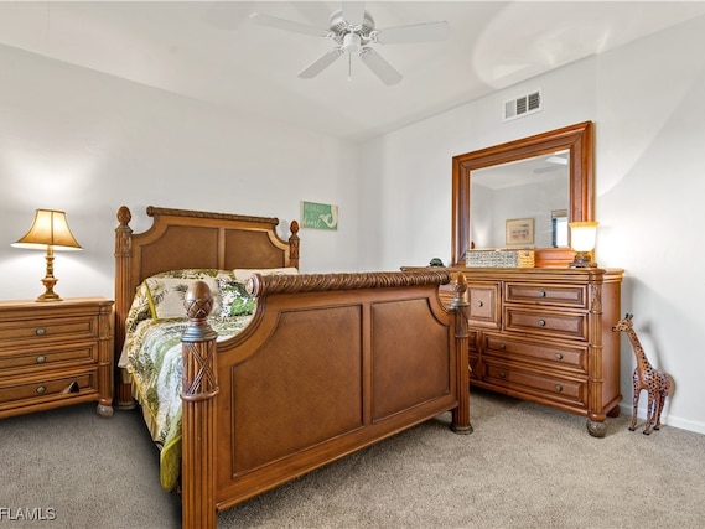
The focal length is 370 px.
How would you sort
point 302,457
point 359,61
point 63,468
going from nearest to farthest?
point 302,457
point 63,468
point 359,61

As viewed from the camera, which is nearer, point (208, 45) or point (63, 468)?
point (63, 468)

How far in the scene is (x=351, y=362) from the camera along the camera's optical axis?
6.06 feet

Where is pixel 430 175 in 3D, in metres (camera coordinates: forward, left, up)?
(4.01, -0.86, 0.98)

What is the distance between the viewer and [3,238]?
2766 millimetres

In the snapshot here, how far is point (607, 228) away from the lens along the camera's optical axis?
8.84 feet

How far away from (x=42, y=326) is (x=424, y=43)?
10.8 feet

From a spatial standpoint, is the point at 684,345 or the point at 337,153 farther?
the point at 337,153

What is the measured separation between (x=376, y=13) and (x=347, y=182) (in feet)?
7.97

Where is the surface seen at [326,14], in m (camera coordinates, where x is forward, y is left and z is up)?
(2.41, 0.17, 1.63)

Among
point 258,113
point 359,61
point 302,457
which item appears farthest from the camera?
point 258,113

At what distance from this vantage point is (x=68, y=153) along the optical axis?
118 inches

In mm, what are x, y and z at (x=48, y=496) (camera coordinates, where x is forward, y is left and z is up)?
(1751, 1397, -1069)

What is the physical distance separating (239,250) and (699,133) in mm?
3728

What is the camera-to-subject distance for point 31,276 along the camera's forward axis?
286 cm

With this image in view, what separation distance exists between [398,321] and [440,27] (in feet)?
5.43

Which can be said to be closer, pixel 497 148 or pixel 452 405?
pixel 452 405

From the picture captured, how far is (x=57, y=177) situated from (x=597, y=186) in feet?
13.7

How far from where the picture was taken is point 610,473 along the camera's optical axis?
6.03ft

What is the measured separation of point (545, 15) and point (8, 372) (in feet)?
13.6

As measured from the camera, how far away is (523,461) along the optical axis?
6.46 feet

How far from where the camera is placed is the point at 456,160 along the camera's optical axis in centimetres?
370

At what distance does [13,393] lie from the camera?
2.44 m
